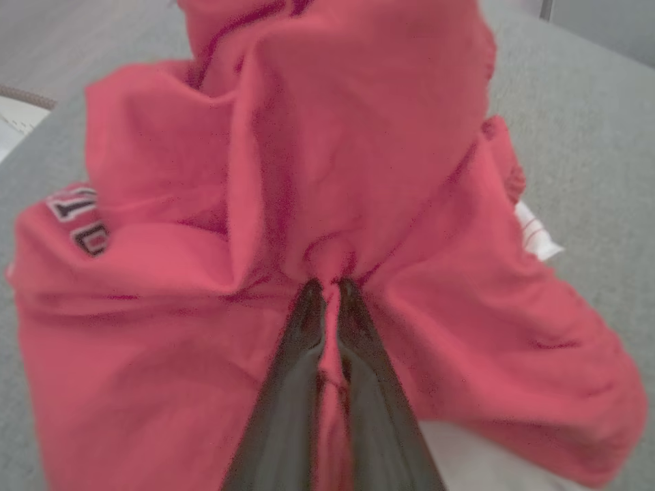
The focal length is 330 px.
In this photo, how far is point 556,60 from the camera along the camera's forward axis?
0.18 metres

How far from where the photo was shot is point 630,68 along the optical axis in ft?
0.62

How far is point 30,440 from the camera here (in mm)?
92

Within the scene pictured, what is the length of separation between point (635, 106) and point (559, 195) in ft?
0.31

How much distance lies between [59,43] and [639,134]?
0.92m

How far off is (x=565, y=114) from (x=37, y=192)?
0.777ft

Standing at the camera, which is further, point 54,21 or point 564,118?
point 54,21

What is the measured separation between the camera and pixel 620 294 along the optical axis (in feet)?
0.40

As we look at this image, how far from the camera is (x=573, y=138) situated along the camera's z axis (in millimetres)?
154

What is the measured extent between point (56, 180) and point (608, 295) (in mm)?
218

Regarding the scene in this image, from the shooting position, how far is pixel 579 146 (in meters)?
0.15

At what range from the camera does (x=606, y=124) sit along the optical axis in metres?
0.16

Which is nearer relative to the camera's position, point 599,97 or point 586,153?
point 586,153

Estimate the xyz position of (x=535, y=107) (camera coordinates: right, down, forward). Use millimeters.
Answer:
(101, -67, 161)

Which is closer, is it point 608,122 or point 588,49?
point 608,122

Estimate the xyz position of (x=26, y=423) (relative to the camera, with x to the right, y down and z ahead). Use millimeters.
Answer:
(-90, 53, 94)

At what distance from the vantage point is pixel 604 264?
0.13 meters
